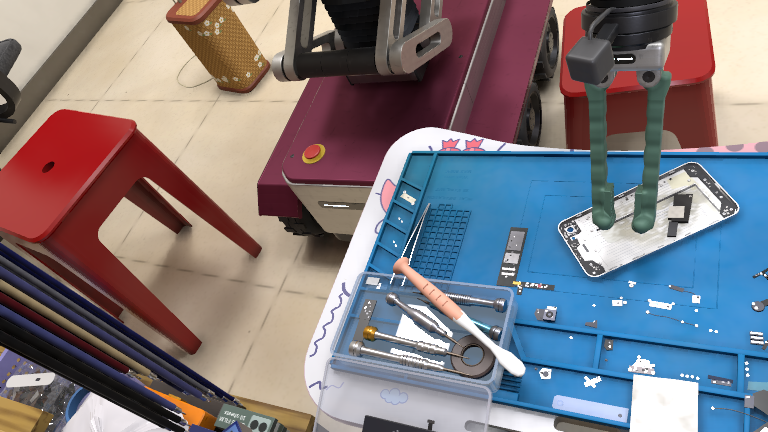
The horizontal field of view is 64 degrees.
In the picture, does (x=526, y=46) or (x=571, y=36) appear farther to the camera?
(x=526, y=46)

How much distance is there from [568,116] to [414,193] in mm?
432

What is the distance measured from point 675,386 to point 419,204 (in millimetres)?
338

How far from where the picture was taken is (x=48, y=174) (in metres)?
1.121

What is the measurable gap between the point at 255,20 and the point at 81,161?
45.20 inches

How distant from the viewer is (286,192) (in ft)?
4.071

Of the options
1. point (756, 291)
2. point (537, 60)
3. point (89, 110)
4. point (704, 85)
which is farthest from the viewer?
point (89, 110)

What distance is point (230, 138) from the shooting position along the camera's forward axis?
1.745m

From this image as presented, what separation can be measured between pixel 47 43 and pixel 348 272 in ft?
7.127

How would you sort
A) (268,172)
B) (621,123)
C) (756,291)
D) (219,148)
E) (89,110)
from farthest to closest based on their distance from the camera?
(89,110) → (219,148) → (268,172) → (621,123) → (756,291)

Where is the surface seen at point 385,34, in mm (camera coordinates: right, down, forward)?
(2, -292, 984)

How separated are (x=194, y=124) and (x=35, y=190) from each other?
788mm

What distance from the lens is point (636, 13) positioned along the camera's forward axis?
1.466 ft

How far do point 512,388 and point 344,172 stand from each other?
611mm

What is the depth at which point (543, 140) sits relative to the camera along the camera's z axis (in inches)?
52.03

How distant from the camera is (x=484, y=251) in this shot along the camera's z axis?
66.7cm

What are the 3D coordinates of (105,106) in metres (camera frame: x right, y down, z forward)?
(-0.968, -0.380, 2.126)

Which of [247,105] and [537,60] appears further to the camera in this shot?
[247,105]

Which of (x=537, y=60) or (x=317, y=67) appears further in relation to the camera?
(x=537, y=60)

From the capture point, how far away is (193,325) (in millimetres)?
1377

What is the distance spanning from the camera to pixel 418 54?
1.049 m

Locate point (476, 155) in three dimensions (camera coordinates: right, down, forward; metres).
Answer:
(0.114, -0.074, 0.752)

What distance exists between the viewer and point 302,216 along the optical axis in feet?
4.214
